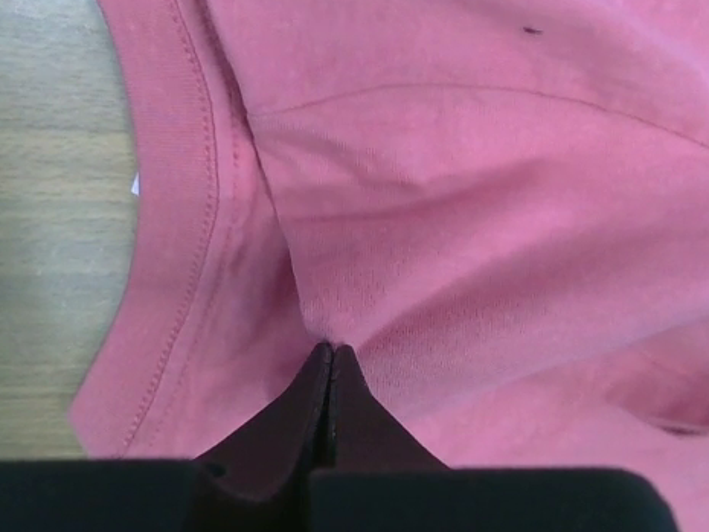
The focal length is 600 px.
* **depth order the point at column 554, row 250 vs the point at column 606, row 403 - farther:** The point at column 606, row 403
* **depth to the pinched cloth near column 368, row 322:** 18.7 centimetres
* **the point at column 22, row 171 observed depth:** 16.9 centimetres
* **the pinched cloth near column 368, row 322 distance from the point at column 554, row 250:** 6.7 centimetres
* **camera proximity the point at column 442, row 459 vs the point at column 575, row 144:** The point at column 575, row 144
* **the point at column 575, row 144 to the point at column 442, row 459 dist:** 12.7 centimetres
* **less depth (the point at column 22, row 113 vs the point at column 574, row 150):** The point at column 22, row 113
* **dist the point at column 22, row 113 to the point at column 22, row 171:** 1.6 centimetres
